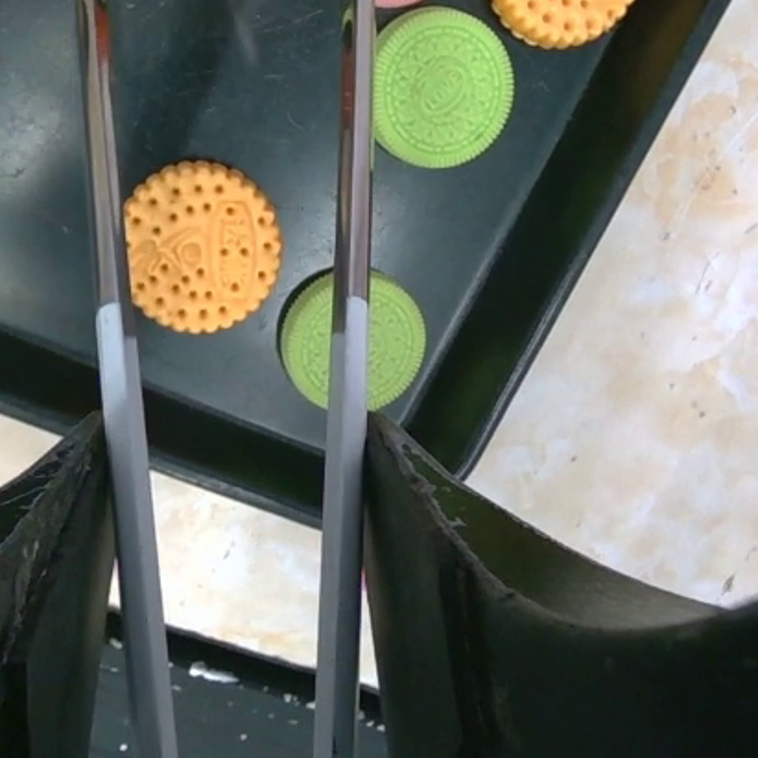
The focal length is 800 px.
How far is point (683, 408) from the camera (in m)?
0.28
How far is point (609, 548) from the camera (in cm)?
29.2
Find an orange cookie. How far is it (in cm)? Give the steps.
Location: (201, 248)
Edges: (196, 158), (212, 333)
Apparent size = sqrt((212 - 196)^2 + (333 - 158)^2) = 176 px
Real size: about 4.9 cm
Distance = focal length * real size / apparent size = 800 * 4.9 / 176 = 22.3 cm
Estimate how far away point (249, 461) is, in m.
0.24
